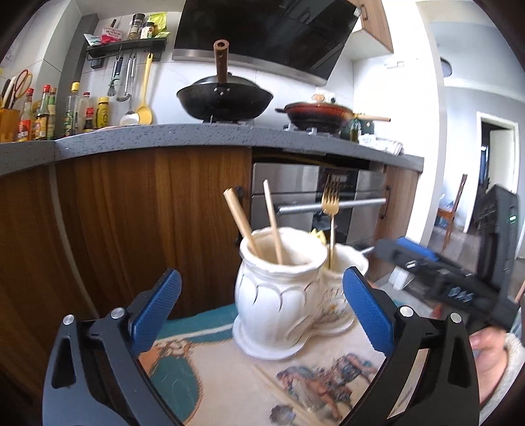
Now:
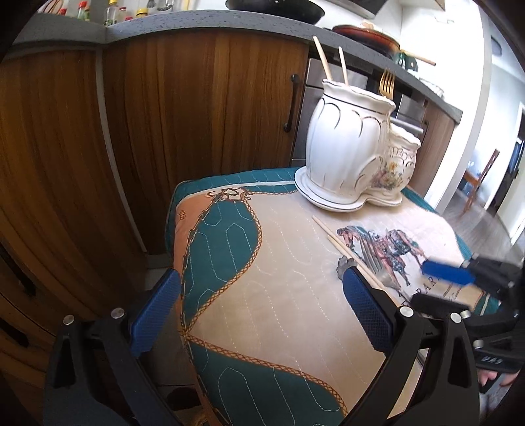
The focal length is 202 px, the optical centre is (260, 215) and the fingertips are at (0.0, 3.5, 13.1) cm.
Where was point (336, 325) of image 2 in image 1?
out of view
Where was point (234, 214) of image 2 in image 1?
[177, 370]
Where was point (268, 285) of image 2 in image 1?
out of view
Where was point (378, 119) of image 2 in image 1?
[301, 286]
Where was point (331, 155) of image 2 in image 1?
[256, 325]
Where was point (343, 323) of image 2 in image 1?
out of view
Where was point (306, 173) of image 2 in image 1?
[242, 325]
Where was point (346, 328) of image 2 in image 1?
out of view
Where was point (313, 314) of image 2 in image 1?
out of view
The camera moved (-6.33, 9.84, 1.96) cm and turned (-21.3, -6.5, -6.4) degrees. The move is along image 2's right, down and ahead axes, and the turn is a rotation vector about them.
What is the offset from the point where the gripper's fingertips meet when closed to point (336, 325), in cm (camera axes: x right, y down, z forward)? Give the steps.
Same point in image 1: out of view, so can't triangulate
Depth by eye: about 13.8 cm
Right of the camera: about 6.2 cm
Down from the camera: about 8.9 cm
Offset = (right, down, depth) - fingertips = (6.2, 8.9, 13.8) - (0.0, 3.5, 13.1) = (6.2, 5.4, 0.7) cm
If I closed now, would that point be between the fingertips? no
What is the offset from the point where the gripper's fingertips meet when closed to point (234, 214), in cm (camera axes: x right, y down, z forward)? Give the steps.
Same point in image 1: (177, 370)
Lens distortion: too large to triangulate
Depth by eye: about 21.8 cm
Right of the camera = (x - centre x) * depth / focal length = (234 - 260) * 21.8 / 202 = -2.8 cm
Down from the camera = (y - centre y) * depth / focal length = (214 - 215) * 21.8 / 202 = -0.1 cm
Offset = (right, down, depth) - fingertips = (-2.8, -0.1, 21.8) - (0.0, 3.5, 13.1) = (-2.8, -3.6, 8.7) cm
If I closed now, would that point be between the fingertips? no
